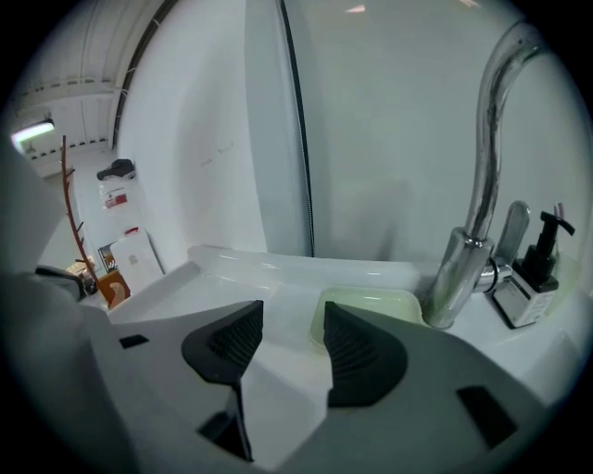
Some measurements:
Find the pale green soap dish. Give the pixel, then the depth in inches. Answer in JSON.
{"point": [368, 303], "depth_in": 6.0}
